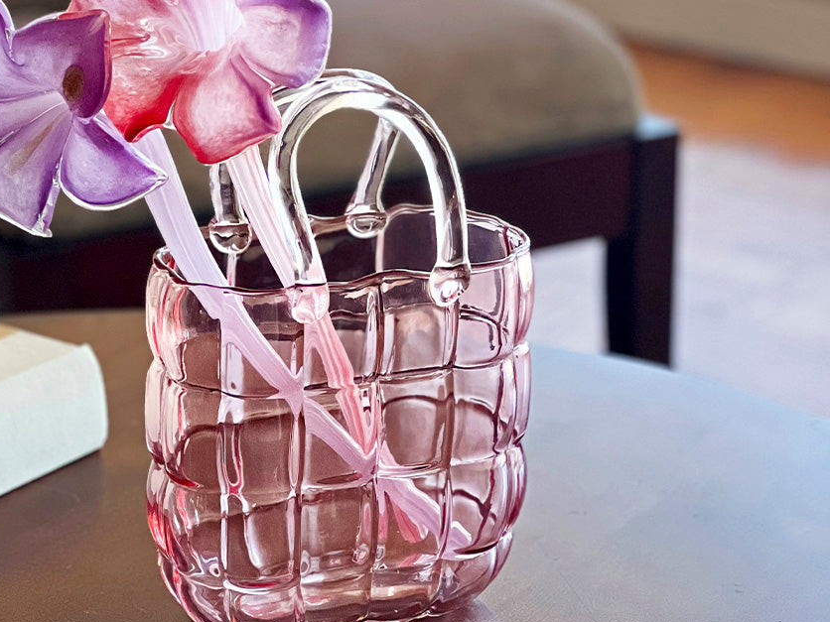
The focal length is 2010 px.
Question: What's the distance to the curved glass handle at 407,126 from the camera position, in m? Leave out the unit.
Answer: 0.646

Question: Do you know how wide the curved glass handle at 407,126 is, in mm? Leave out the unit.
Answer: 62

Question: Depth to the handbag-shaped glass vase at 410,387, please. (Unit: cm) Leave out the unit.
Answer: 68.0

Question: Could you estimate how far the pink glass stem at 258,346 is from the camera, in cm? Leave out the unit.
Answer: 65.1

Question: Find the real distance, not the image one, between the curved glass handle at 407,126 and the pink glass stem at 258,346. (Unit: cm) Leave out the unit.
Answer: 8.6

